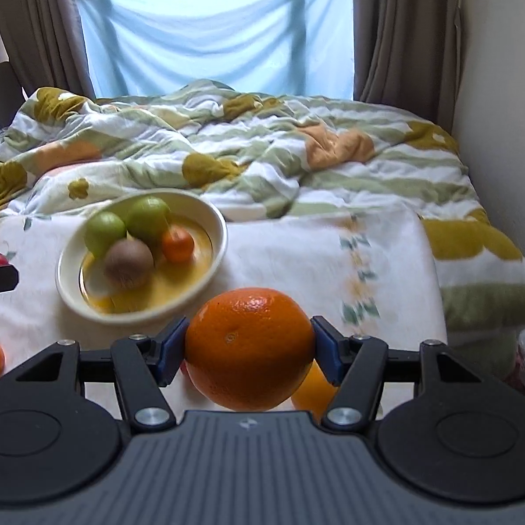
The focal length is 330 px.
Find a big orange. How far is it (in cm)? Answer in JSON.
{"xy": [251, 341], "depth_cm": 10.8}
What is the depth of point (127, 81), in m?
1.45
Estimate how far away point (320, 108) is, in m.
1.06
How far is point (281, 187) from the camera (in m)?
0.71
